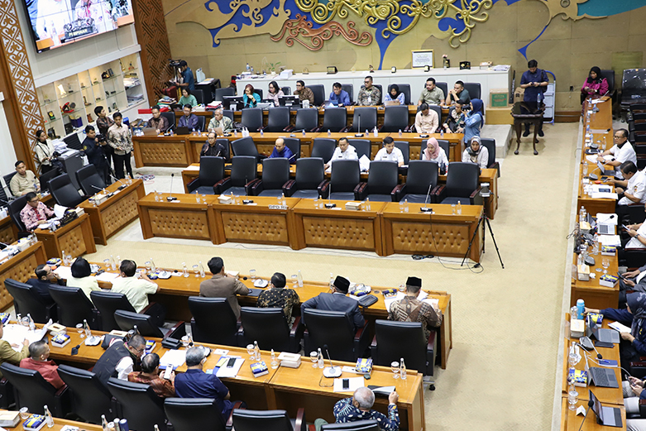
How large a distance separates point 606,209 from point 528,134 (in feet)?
18.6

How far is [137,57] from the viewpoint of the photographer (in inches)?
655

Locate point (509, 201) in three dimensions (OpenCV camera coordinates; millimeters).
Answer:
(3031, -229, 10648)

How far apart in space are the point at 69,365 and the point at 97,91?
1011 centimetres

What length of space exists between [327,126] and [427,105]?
6.75ft

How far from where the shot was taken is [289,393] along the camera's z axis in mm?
5911

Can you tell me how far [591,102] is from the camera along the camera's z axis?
1315 centimetres

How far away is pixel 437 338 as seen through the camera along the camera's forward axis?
6739 millimetres

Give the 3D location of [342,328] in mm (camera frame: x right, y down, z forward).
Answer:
(190, 1092, 6297)

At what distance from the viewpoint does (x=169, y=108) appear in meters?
15.6

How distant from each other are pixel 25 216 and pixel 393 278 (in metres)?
5.74

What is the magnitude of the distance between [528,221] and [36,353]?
7.10 m

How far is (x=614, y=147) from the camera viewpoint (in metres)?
9.90

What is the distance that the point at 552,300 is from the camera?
25.8 ft

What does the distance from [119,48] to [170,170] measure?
4.19m

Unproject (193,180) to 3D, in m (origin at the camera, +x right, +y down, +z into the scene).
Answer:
(-2.30, -0.62, 11.39)

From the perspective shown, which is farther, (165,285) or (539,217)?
(539,217)

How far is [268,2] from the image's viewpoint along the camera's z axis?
15.9 m

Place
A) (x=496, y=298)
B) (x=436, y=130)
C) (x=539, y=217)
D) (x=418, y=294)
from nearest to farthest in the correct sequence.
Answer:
1. (x=418, y=294)
2. (x=496, y=298)
3. (x=539, y=217)
4. (x=436, y=130)

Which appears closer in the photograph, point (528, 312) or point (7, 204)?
point (528, 312)

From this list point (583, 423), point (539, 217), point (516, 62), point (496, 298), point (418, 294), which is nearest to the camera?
point (583, 423)

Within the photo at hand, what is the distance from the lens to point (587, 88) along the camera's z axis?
13.6 meters

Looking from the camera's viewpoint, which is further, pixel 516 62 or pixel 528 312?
pixel 516 62
